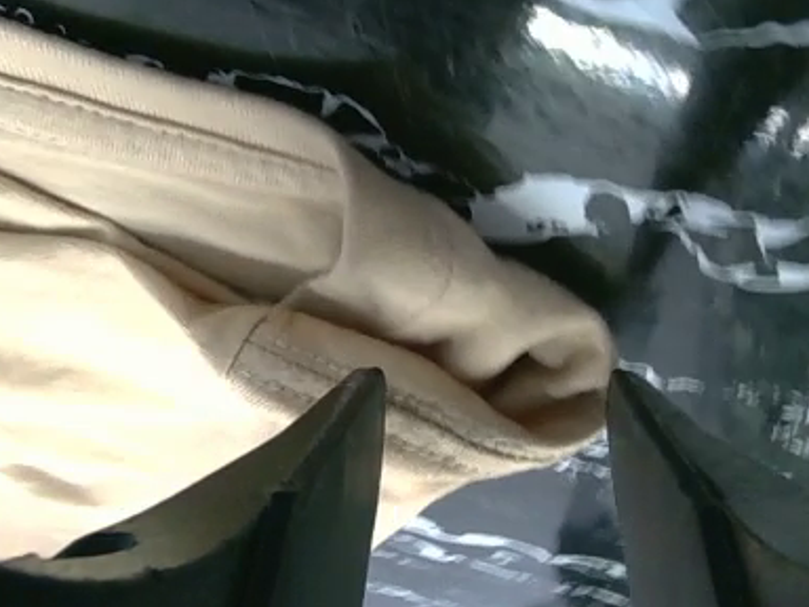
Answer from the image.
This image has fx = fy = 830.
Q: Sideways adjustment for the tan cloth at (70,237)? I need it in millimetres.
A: 84 left
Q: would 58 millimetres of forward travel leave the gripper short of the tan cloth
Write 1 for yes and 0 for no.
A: 0
